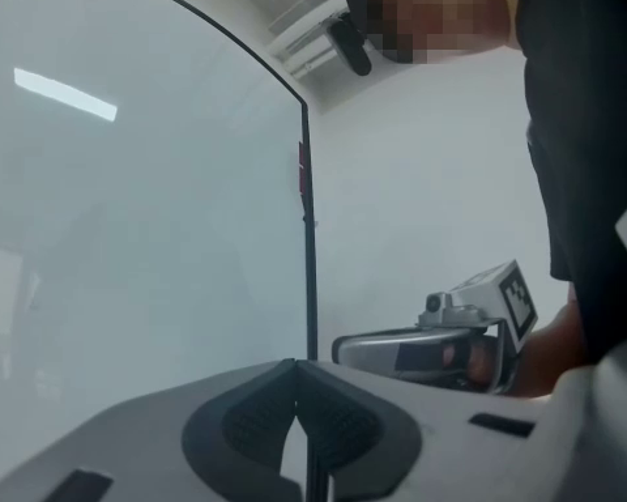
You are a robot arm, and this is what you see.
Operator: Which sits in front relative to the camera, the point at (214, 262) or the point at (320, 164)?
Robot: The point at (214, 262) is nearer the lens.
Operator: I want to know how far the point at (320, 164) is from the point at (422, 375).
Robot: Roughly 1114 mm in a straight line.
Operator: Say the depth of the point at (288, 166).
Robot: That's 302 mm.
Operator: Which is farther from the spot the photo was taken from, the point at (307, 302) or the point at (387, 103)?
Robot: Farther: the point at (387, 103)
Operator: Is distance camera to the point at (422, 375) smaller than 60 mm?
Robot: no
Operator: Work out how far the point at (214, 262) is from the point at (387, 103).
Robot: Roughly 1388 mm in a straight line.
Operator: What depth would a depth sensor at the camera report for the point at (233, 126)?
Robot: I'd estimate 222 mm.
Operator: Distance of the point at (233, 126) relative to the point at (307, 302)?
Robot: About 256 mm.
